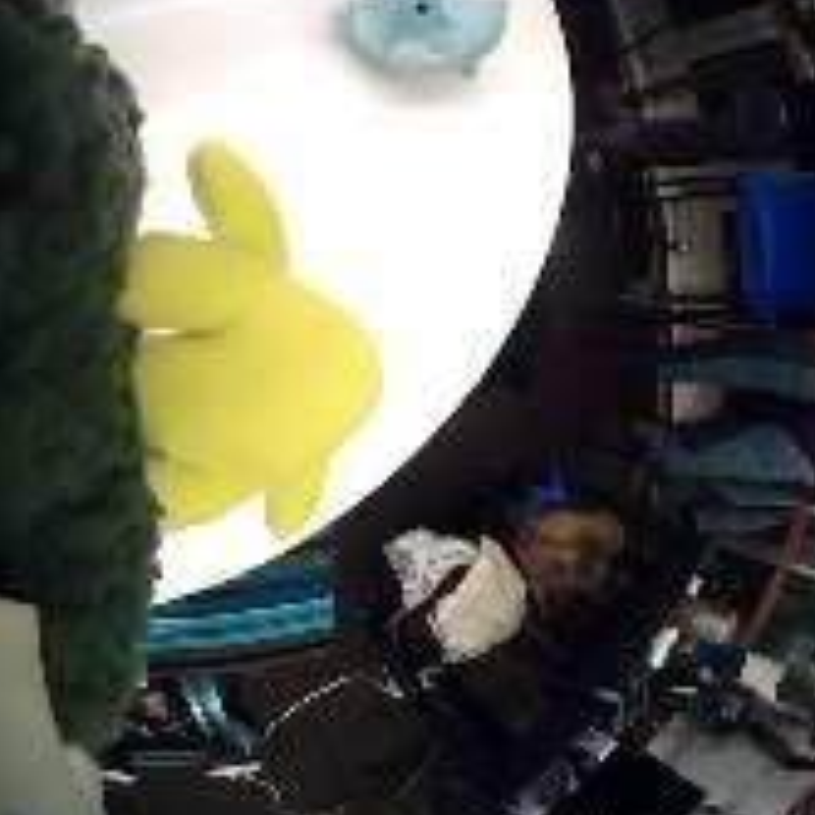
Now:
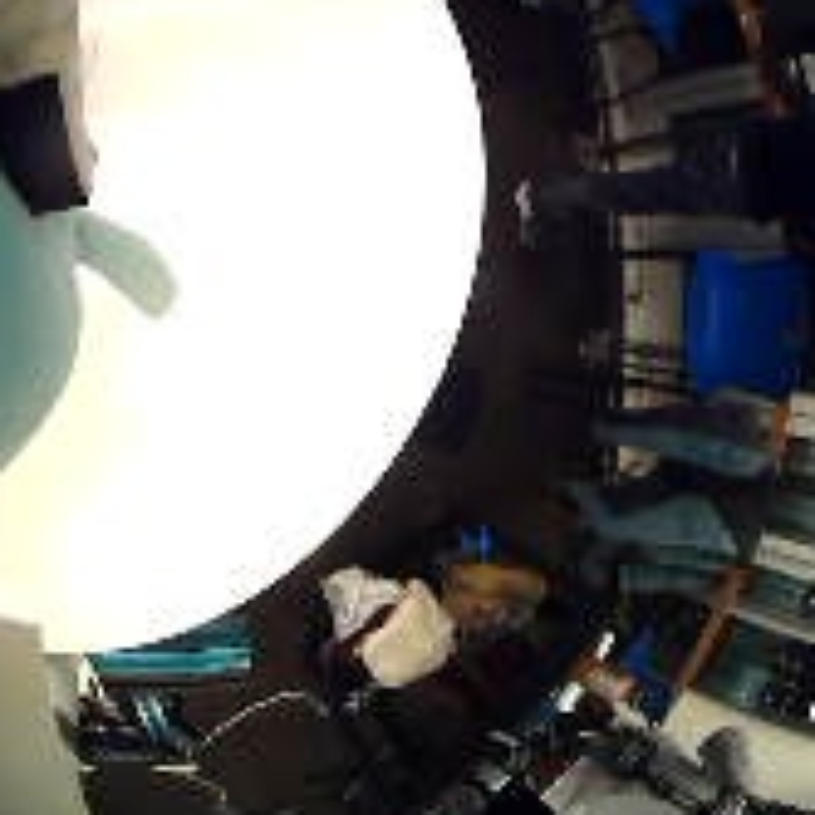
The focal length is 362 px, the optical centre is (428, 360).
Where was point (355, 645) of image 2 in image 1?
[427, 613]
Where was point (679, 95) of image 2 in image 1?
[695, 41]
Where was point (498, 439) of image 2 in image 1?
[555, 389]
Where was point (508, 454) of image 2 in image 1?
[565, 405]
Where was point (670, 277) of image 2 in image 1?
[708, 221]
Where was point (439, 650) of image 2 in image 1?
[512, 615]
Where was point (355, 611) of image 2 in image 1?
[425, 575]
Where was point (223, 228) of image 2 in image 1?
[329, 47]
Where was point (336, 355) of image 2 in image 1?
[453, 191]
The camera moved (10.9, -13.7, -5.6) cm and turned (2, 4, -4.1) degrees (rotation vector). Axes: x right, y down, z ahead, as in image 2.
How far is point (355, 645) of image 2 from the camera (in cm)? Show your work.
Same point in image 1: (427, 613)
Lens distortion: too large to triangulate
Depth ≈ 95.5 cm
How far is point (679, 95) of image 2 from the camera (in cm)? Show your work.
Same point in image 1: (695, 41)
Lens distortion: too large to triangulate
Depth ≈ 167.6 cm
